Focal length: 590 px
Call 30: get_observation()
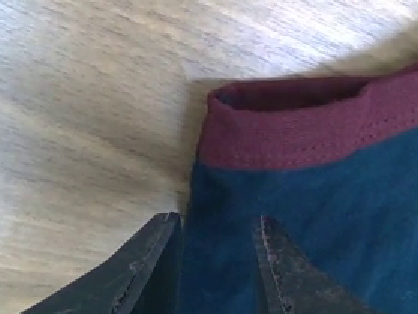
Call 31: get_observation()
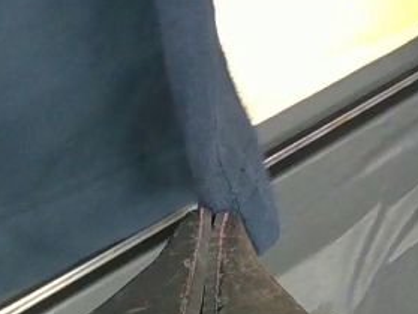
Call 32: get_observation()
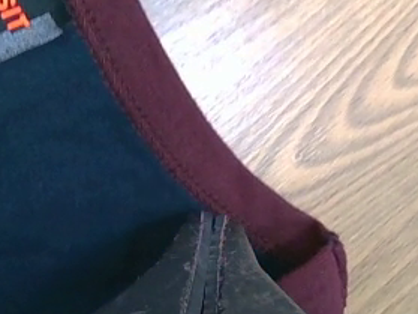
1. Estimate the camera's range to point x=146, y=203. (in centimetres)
14.4 centimetres.
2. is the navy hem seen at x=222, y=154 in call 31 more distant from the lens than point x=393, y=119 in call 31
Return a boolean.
False
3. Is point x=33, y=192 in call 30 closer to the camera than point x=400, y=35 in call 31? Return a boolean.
True
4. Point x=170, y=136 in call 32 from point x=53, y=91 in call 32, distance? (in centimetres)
2.9 centimetres.
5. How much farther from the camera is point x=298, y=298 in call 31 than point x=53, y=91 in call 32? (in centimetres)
11.0 centimetres.
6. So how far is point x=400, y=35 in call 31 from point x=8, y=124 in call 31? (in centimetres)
14.8 centimetres.
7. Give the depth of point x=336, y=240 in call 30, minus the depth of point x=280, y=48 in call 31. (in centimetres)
-3.5 centimetres.
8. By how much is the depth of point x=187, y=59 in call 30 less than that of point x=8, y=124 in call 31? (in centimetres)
3.0 centimetres.
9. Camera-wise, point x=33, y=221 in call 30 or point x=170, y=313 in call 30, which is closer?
Point x=170, y=313 in call 30.
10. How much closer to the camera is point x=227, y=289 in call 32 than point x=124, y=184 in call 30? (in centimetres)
6.9 centimetres.
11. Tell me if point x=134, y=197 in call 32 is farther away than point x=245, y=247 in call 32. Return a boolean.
True
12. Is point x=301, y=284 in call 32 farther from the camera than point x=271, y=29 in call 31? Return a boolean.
False
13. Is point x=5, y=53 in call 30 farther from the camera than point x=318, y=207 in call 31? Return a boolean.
False
